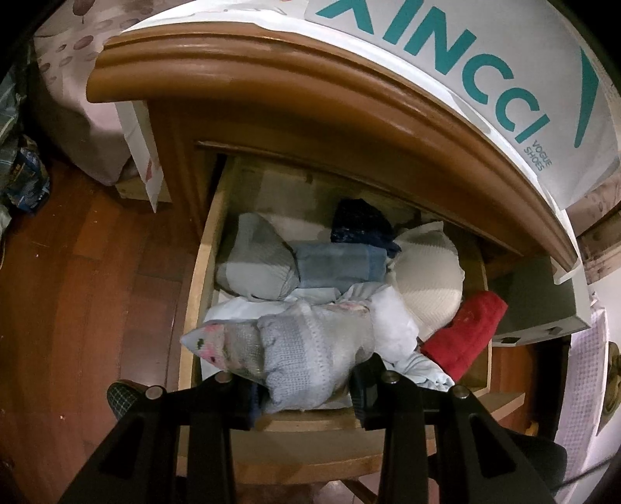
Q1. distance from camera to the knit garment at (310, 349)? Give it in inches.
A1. 3.1

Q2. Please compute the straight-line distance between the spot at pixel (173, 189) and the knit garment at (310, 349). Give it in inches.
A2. 6.7

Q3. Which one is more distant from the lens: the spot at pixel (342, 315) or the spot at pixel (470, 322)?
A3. spot at pixel (470, 322)

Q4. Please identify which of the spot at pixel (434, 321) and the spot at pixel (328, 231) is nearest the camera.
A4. spot at pixel (434, 321)

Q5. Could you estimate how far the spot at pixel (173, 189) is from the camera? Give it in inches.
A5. 6.6

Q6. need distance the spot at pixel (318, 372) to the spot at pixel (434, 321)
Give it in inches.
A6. 8.9

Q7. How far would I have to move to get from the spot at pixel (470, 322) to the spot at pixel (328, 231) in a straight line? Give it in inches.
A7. 8.2

